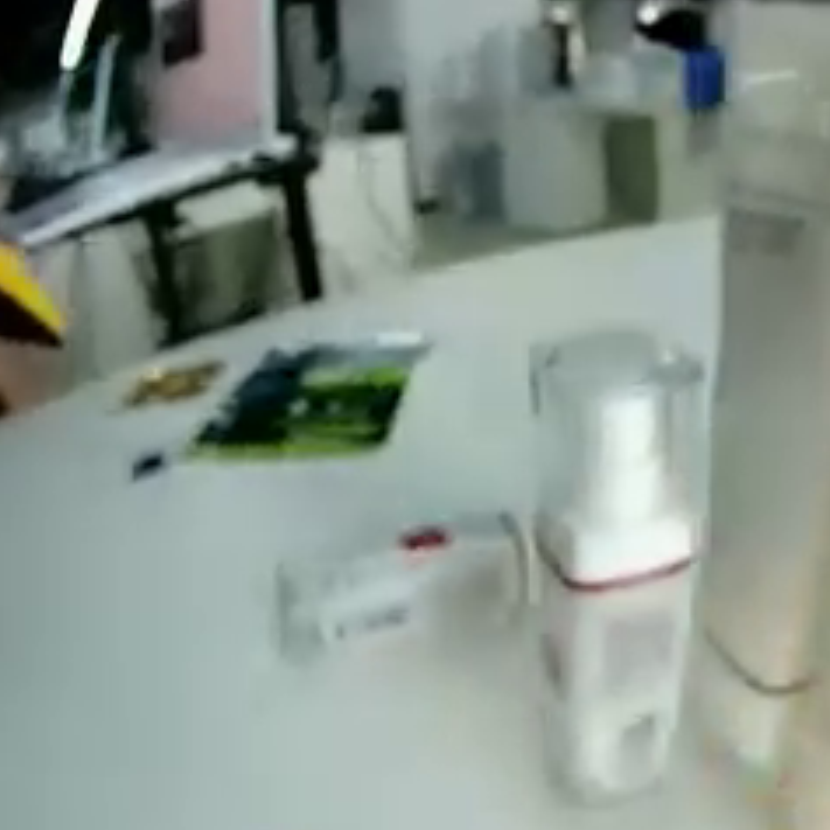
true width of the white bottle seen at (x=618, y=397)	3.1 cm.
